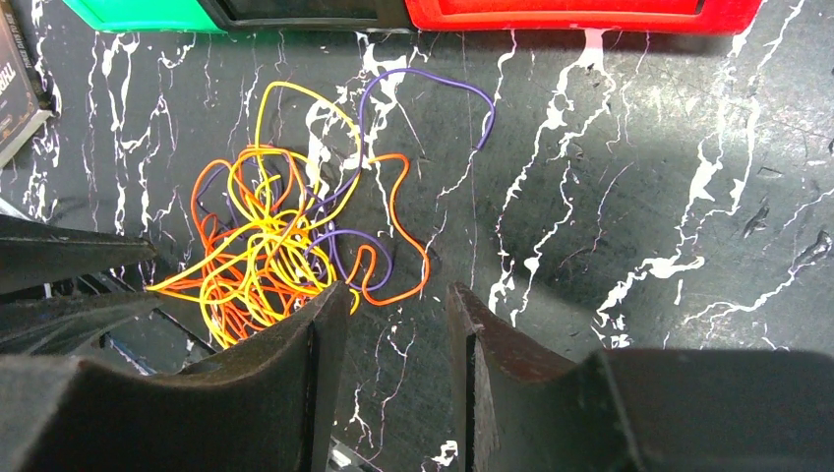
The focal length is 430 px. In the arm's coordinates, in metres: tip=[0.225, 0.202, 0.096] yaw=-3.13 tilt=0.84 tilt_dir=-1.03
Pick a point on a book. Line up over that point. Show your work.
Book: pixel (25, 103)
Where the gripper would land: (478, 249)
Gap right in the picture ≈ -0.434 m
Gap up in the picture ≈ 0.099 m
Picture right, in the arm's axes = (cos(yaw), sin(yaw)) = (cos(-3.13), sin(-3.13)) = (-1.000, -0.012)
Picture up, in the arm's axes = (-sin(yaw), cos(yaw)) = (0.012, -1.000)
Move = gap right * picture right + gap up * picture up = -0.434 * (-1.000, -0.012) + 0.099 * (0.012, -1.000) = (0.435, -0.094) m
New position = tip + move = (0.225, 0.202) + (0.435, -0.094) = (0.660, 0.108) m
Length of the move = sqrt(0.435^2 + (-0.094)^2) = 0.445 m
Lined up already (within 0.02 m)? 0.445 >= 0.02, so no
